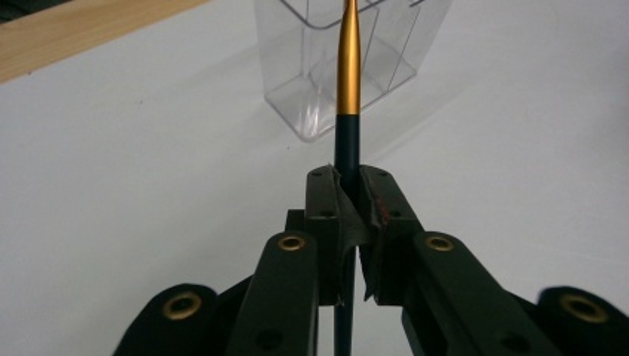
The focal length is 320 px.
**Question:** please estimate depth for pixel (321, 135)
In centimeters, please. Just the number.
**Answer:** 24.6

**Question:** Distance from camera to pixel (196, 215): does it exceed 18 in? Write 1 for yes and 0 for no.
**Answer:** 0

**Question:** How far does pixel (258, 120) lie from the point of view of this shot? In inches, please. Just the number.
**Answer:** 9.8

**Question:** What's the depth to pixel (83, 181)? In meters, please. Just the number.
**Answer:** 0.217

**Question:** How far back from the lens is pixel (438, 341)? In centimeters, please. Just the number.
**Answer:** 6.5

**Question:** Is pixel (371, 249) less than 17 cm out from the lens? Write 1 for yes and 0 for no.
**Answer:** 1

